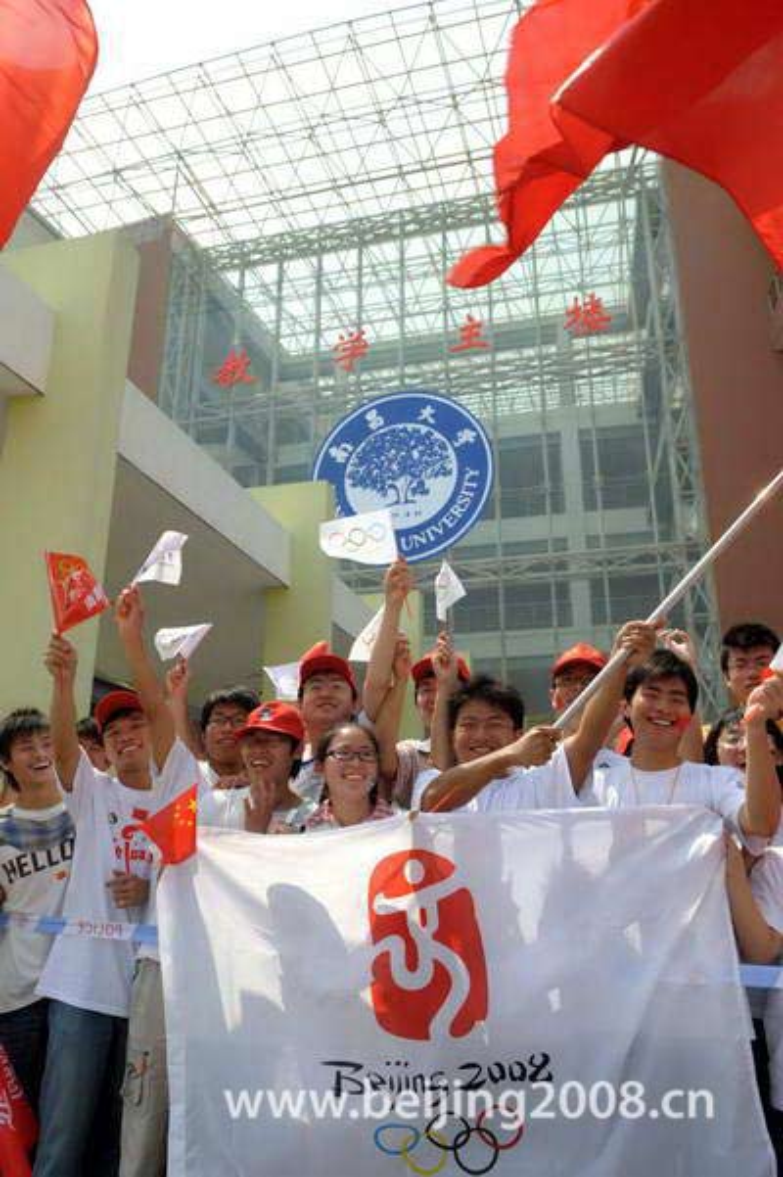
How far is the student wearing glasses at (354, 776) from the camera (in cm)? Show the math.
Edges: (348, 723), (348, 827)
Real span ≈ 24.0 cm
Span in the image = 827 − 723 = 104 px
Focal length ≈ 970 px
Distance from the camera = focal length × real span / span in the image = 970 × 24.0 / 104 = 223.8 cm
